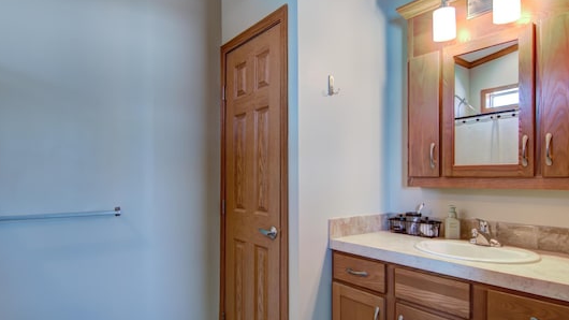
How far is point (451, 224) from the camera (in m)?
1.801
